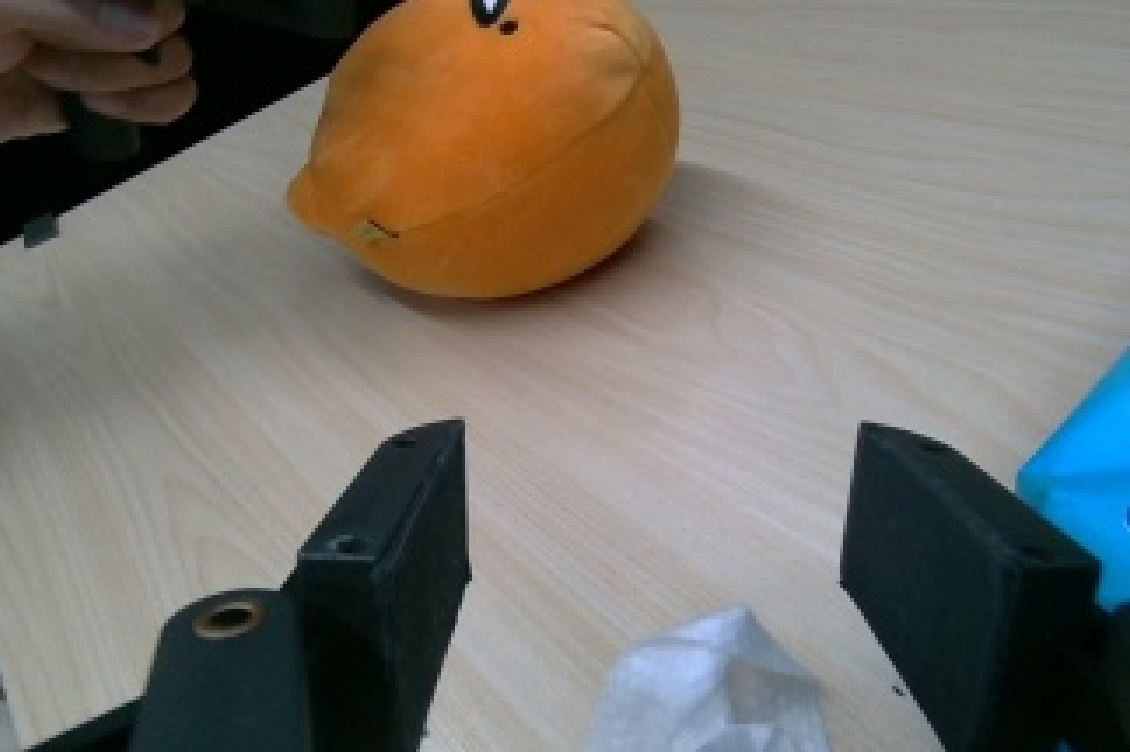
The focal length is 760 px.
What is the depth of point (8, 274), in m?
0.47
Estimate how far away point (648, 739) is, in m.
0.15
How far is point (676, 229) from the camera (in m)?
0.32
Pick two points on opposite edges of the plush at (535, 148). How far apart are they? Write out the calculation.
Physical size ≈ 12.9 cm
Edge pixels: (313, 148), (673, 148)
Apparent size = 673 - 313 = 360 px
